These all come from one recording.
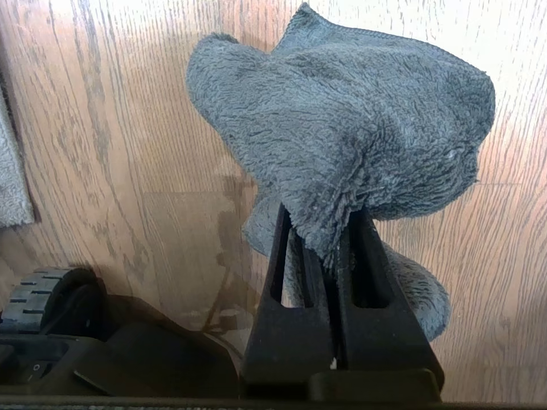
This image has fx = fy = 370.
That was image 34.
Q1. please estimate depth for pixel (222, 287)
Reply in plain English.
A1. The camera is 21.6 inches from pixel (222, 287).

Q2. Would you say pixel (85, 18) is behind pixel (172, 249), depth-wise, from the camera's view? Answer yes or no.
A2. no

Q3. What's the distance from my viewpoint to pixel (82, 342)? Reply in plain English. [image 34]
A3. It's roughly 14.9 inches from the lens.

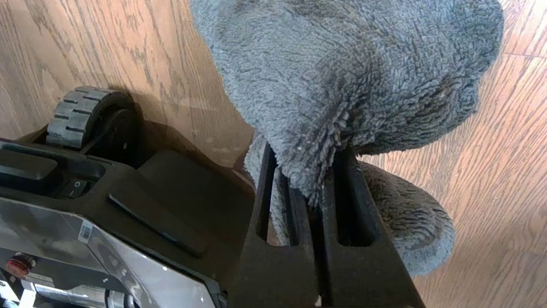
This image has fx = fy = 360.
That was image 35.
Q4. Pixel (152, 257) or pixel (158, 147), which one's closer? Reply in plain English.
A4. pixel (152, 257)

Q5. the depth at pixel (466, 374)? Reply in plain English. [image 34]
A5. Approximately 21.7 inches.

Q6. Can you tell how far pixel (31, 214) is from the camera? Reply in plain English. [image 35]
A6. It's 13.6 inches away.

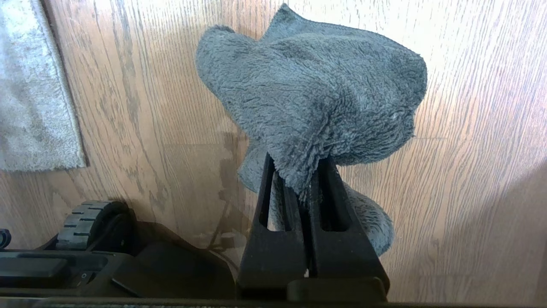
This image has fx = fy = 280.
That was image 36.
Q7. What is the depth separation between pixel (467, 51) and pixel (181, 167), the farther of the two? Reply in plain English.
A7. Around 4.5 inches, I think.

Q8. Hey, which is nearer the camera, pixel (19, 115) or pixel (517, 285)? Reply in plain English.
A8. Should be pixel (19, 115).

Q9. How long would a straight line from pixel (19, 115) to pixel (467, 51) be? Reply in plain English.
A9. Roughly 28.7 inches.

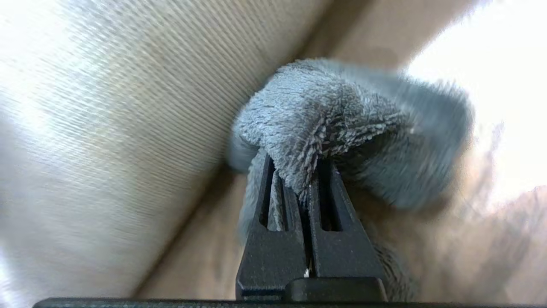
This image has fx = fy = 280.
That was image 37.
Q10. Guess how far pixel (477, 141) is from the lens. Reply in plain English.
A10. 6.2 inches or so.

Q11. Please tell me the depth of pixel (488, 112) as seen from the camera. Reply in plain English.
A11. Somewhere near 6.1 inches.

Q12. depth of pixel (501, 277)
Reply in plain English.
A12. About 5.9 inches.

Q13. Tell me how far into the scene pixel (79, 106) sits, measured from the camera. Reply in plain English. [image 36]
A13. About 18.9 inches.

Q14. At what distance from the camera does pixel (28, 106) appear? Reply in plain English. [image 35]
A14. Its depth is about 24.1 inches.

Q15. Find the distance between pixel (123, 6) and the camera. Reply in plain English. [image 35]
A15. 18.2 inches or so.

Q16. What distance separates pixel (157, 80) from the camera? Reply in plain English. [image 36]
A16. I'd estimate 18.0 inches.

